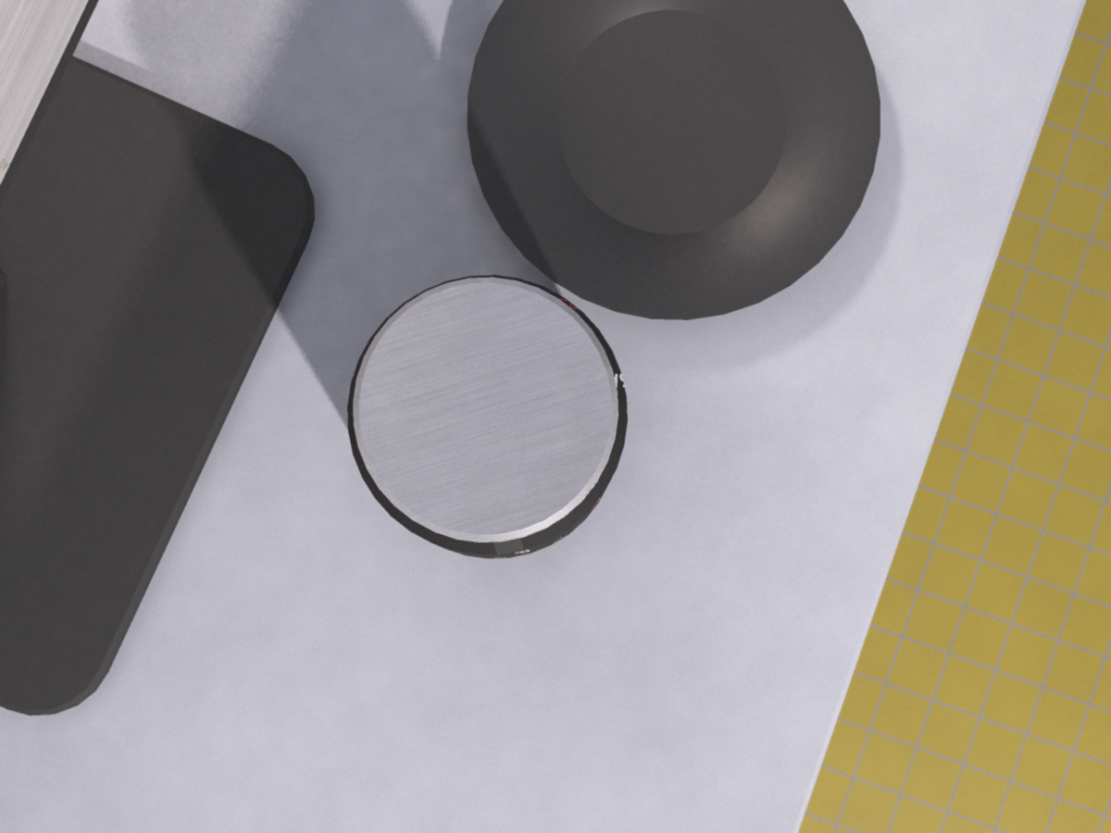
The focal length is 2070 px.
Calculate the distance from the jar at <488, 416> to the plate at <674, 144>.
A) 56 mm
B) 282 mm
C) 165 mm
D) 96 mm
C) 165 mm
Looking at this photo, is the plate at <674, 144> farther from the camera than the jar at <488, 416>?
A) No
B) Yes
B) Yes
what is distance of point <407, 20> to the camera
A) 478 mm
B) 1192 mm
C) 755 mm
C) 755 mm
